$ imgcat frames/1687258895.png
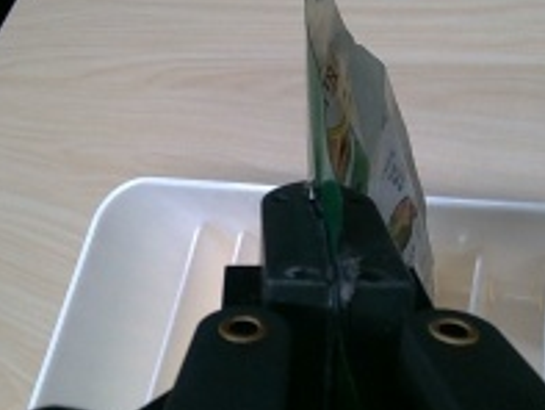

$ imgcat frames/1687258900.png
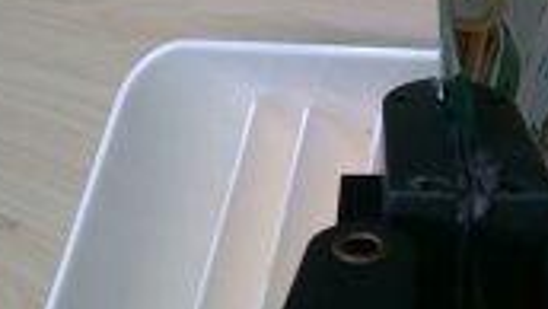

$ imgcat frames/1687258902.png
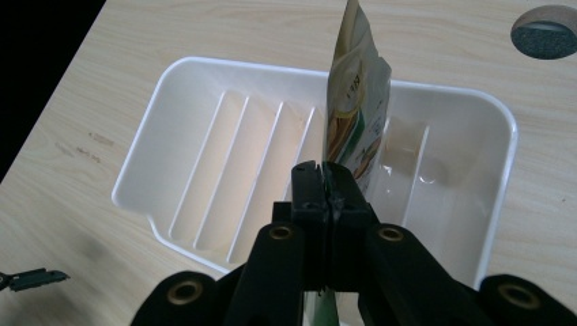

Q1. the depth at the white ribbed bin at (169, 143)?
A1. 23.8 centimetres

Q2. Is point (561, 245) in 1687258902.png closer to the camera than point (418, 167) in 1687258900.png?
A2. no

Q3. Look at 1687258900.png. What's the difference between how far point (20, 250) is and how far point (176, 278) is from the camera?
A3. 12.5 centimetres

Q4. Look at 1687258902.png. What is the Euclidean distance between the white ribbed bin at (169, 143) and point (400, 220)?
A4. 19.3 centimetres

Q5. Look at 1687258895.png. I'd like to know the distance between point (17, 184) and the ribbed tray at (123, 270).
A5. 20.9 centimetres

